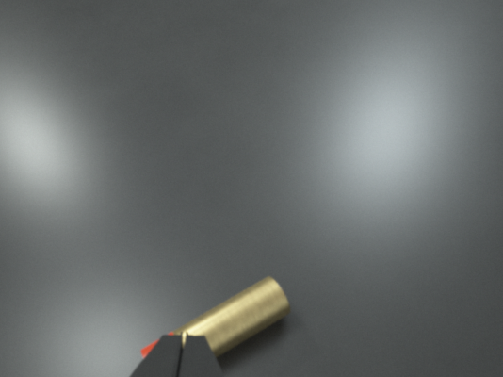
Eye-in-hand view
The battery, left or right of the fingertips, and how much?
0.6 inches to the right
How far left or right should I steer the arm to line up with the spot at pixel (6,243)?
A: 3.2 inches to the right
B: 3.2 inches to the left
B
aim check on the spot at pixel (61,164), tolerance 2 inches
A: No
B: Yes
A
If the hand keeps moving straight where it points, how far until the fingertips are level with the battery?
1.1 inches
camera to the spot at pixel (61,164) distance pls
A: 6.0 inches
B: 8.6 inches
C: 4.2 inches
B
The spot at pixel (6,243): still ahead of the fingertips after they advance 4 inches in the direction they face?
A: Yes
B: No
B
